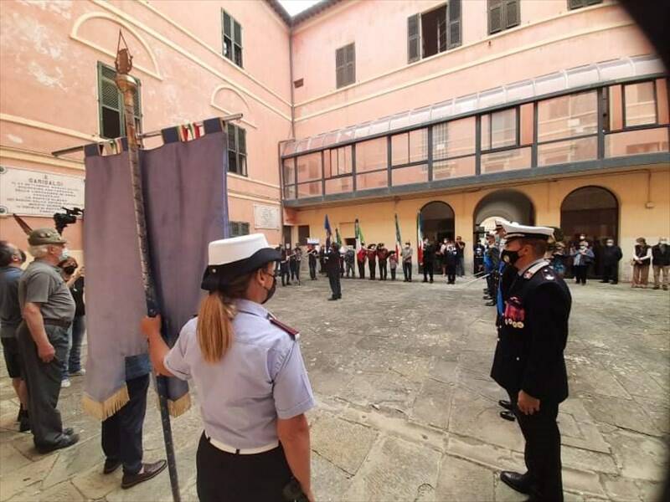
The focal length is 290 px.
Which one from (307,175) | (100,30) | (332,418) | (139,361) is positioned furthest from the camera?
(307,175)

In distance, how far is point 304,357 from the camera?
4191mm

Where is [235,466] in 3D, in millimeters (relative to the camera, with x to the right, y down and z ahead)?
(-402, 872, 1167)

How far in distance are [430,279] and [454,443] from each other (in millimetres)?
9141

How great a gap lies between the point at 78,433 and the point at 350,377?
107 inches

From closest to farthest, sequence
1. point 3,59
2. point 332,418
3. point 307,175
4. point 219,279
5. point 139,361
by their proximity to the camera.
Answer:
point 219,279
point 139,361
point 332,418
point 3,59
point 307,175

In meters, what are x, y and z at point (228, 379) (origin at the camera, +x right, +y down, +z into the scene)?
(-0.41, 0.49, 1.11)

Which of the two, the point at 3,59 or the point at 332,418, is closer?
the point at 332,418

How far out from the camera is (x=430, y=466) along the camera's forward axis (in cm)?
216

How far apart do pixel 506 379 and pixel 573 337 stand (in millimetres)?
3870

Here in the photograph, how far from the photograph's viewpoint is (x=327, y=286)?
428 inches

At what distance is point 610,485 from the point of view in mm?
1966

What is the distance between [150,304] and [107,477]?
159 cm

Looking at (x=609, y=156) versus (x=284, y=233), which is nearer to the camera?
(x=609, y=156)

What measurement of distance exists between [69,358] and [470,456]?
4.99m

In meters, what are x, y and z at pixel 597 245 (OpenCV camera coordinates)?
(9.67, -0.20, 10.62)

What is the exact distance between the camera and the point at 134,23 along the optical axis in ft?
28.6

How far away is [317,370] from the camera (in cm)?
378

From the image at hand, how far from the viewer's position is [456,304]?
23.4 feet

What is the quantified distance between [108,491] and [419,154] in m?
13.2

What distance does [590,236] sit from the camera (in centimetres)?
1091

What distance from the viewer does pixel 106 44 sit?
7.99 metres

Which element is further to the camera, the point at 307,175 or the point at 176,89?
the point at 307,175
